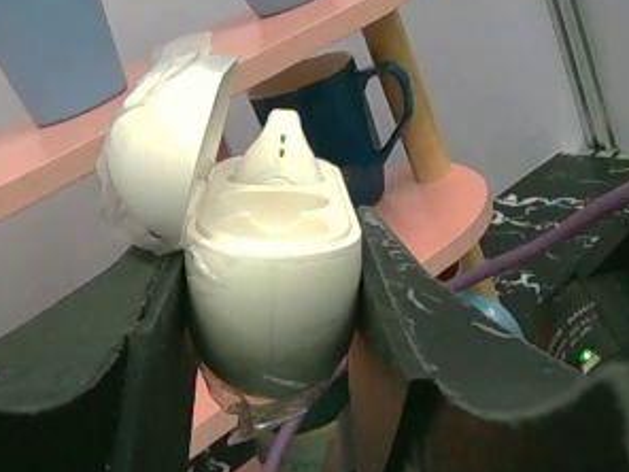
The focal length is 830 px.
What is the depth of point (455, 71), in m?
0.97
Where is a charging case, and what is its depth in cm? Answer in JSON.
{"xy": [264, 224], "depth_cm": 11.0}
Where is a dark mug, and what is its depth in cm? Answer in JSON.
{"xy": [326, 86], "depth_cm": 58.1}
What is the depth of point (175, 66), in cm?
11.6
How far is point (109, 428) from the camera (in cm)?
5.8
